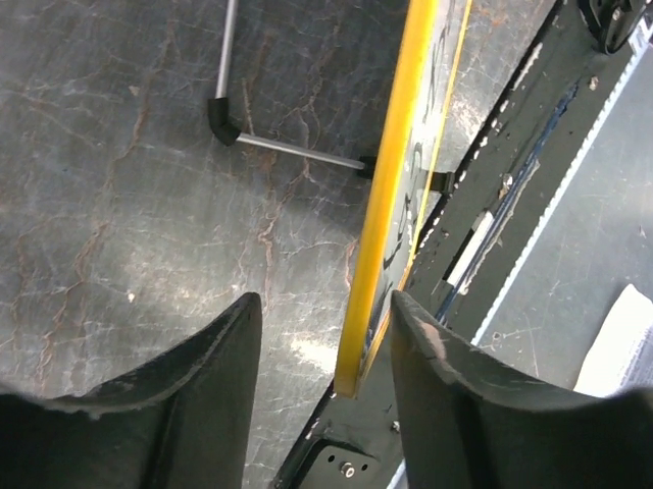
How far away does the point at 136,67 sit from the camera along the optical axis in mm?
211

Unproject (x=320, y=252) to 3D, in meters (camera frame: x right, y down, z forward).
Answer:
(-0.004, 0.005, 0.293)

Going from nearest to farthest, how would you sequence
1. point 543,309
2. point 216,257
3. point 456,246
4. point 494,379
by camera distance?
point 494,379 → point 216,257 → point 456,246 → point 543,309

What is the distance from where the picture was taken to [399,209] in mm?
113

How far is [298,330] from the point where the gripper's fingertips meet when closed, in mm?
157

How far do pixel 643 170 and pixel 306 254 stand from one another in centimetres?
42.9

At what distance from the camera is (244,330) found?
0.115 metres

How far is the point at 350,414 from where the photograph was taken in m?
0.344

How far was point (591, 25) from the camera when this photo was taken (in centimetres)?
37.4

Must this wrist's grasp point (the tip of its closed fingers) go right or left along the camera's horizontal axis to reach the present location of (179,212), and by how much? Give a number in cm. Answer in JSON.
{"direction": "left", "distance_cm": 7.9}

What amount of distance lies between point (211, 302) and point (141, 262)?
0.047m

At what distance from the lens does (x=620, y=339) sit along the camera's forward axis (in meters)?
0.562

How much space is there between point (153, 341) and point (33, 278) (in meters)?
0.070

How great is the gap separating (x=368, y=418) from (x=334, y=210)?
0.177m

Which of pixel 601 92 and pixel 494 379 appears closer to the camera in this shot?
pixel 494 379

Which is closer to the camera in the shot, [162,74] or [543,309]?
[162,74]

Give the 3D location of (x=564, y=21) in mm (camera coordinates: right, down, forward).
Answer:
(196, -183, 359)

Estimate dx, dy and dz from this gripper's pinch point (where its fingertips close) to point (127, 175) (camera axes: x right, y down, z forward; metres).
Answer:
(-0.099, -0.054, 0.072)

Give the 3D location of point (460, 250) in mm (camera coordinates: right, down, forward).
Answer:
(111, 5, 364)

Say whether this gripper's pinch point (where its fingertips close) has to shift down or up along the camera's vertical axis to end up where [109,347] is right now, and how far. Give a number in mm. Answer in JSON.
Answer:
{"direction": "down", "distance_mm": 37}

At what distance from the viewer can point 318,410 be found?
12.99 inches

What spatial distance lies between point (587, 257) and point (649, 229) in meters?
0.133

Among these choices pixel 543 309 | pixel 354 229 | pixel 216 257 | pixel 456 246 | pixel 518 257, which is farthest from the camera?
pixel 543 309

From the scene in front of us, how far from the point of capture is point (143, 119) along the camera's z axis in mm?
219

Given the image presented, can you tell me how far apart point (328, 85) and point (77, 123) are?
0.138 m

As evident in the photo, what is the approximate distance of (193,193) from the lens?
0.789 feet

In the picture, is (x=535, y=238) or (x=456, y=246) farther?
(x=535, y=238)
